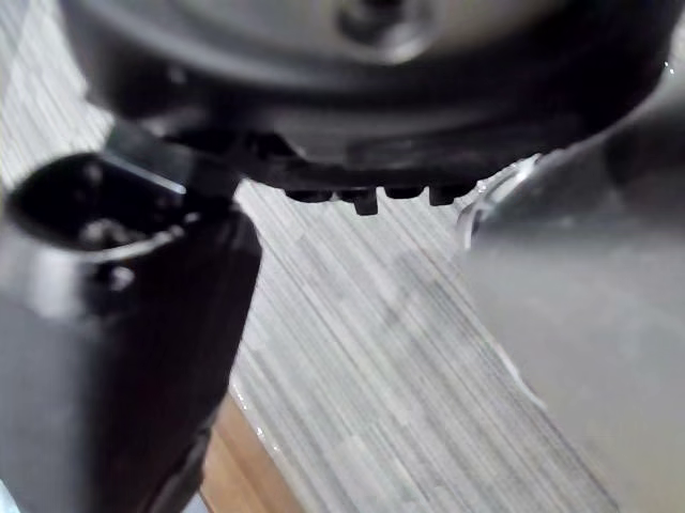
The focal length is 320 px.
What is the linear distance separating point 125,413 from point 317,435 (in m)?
1.069

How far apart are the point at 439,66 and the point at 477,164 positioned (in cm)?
2.2

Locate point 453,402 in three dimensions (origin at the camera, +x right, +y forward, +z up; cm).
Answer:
(24.9, 76.8, -33.5)

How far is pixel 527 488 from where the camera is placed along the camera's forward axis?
2.408 ft

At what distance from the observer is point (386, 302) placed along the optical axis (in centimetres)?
78.3

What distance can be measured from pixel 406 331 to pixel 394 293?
0.326 ft

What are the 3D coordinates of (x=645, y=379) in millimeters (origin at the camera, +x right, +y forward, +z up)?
(89, 95, -35)

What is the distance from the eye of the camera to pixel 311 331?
90.9 centimetres

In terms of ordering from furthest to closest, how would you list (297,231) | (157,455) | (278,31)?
(297,231)
(157,455)
(278,31)

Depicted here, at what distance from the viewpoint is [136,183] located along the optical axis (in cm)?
5.5

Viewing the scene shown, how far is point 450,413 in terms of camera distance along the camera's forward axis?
77.8cm

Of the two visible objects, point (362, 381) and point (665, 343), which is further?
point (362, 381)

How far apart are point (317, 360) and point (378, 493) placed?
427mm

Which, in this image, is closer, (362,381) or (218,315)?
(218,315)

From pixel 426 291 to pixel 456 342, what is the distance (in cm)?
13.4

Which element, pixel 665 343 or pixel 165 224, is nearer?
pixel 165 224

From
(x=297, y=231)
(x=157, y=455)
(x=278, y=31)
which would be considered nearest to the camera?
(x=278, y=31)

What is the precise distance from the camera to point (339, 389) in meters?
0.912

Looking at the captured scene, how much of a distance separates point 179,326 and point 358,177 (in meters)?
0.045

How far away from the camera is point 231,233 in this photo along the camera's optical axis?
0.066 meters

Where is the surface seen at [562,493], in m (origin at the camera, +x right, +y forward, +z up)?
(0.470, 0.700, -0.510)

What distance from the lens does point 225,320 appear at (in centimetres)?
7.5

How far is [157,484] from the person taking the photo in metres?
0.075
